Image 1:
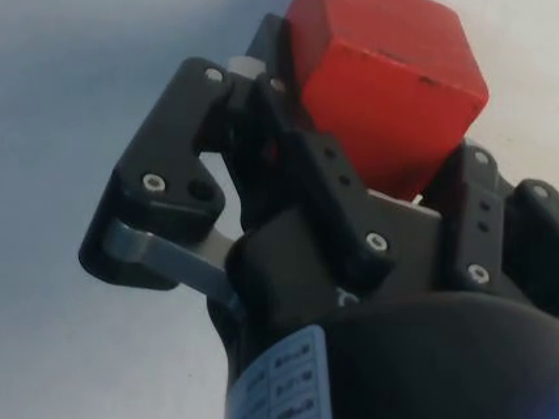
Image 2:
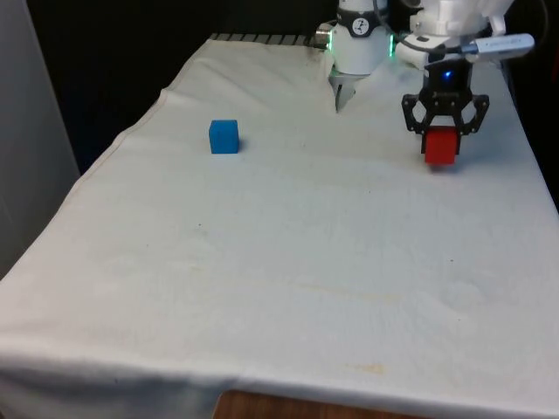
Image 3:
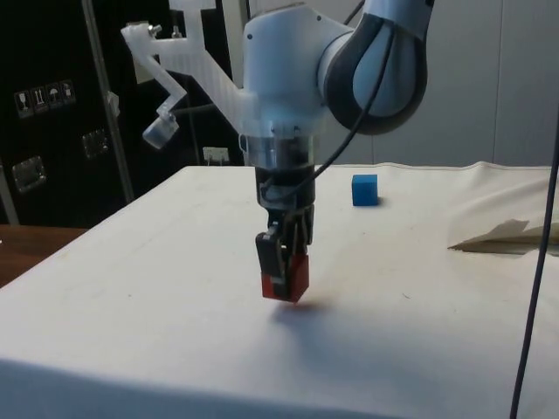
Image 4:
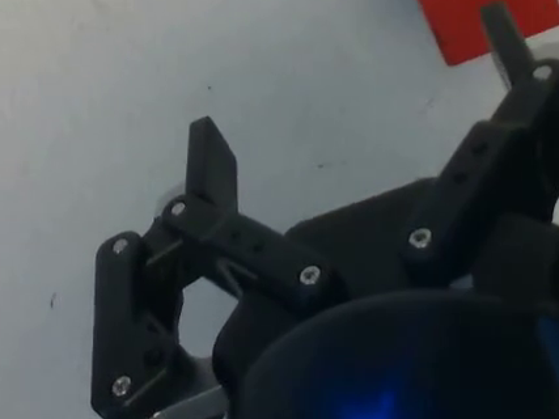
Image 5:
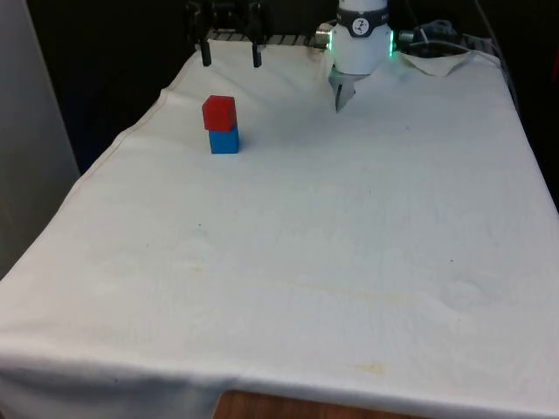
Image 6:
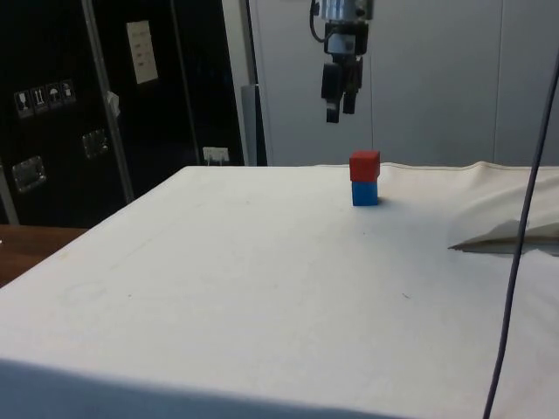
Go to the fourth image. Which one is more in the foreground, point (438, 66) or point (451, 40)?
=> point (451, 40)
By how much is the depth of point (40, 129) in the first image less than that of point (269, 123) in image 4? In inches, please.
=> 6.5
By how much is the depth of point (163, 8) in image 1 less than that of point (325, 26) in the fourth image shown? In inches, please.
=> 6.2
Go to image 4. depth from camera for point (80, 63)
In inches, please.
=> 17.7
